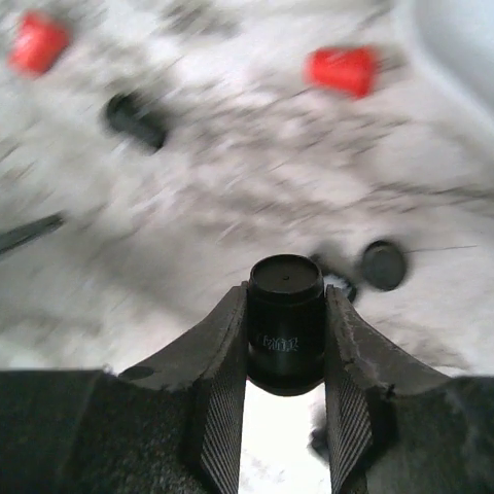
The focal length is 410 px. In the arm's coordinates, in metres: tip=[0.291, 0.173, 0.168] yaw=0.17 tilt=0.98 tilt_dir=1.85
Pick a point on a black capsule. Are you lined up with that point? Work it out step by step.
Black capsule: at (125, 117)
Going straight down, the gripper lands at: (278, 298)
Gap right in the picture ≈ -0.141 m
Gap up in the picture ≈ 0.129 m
Picture right, in the arm's axes = (cos(yaw), sin(yaw)) = (cos(0.17), sin(0.17)) = (0.986, 0.169)
Picture up, in the arm's axes = (-sin(yaw), cos(yaw)) = (-0.169, 0.986)
Move = gap right × picture right + gap up × picture up = -0.141 × (0.986, 0.169) + 0.129 × (-0.169, 0.986) = (-0.161, 0.103) m
New position = tip + move = (0.291, 0.173) + (-0.161, 0.103) = (0.130, 0.276) m
Length of the move = √((-0.161)² + 0.103²) = 0.191 m
Lined up (within 0.02 m)? 0.191 ≥ 0.02, so no
